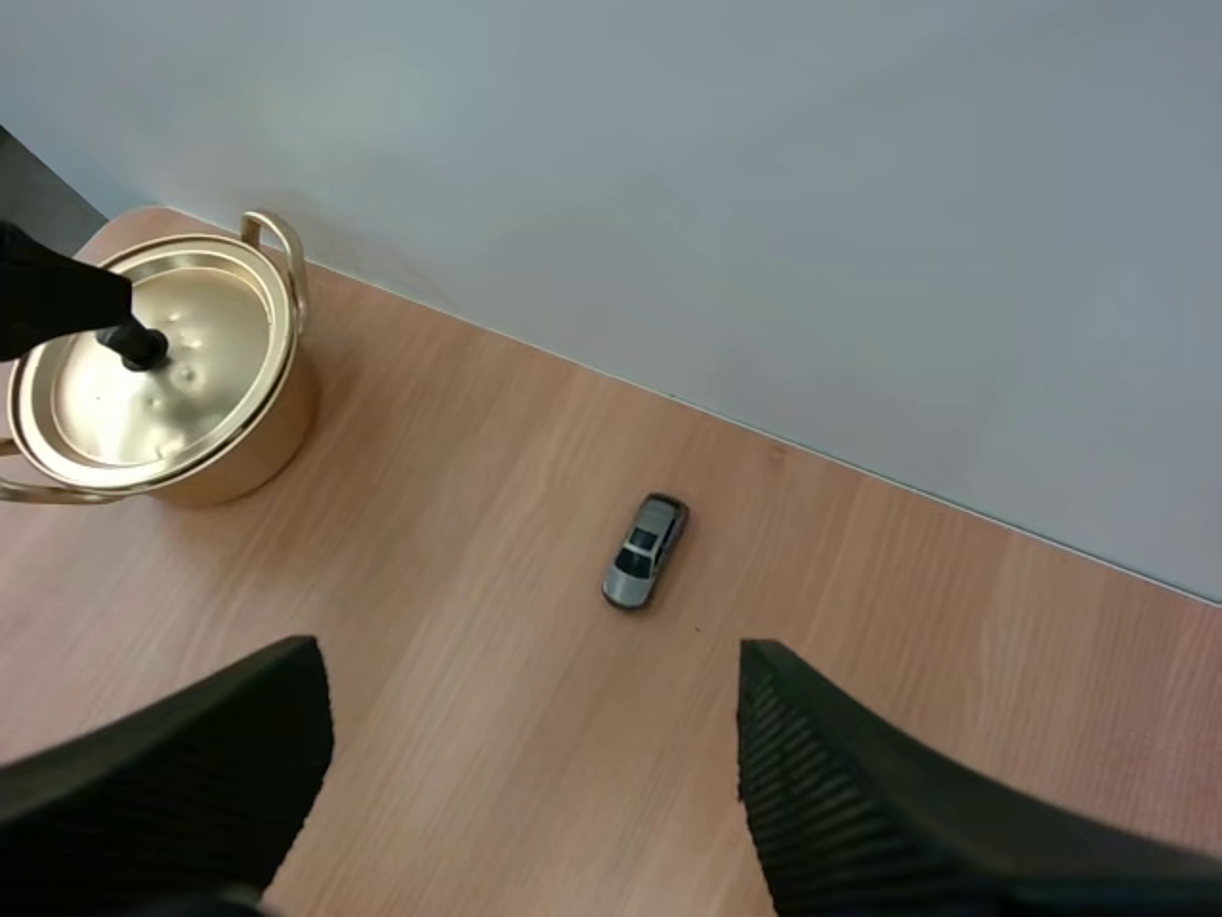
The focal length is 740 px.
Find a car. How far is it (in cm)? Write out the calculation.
Location: (646, 551)
Endpoints: (618, 608), (670, 495)
Size in the image = √((670 - 618)² + (608 - 495)²) = 124 px
Actual size ≈ 6.7 cm
Distance = focal length × actual size / size in the image = 740 × 6.7 / 124 = 40.0 cm
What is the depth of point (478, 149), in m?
0.325
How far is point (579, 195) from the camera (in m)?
0.320
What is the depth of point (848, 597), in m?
0.387
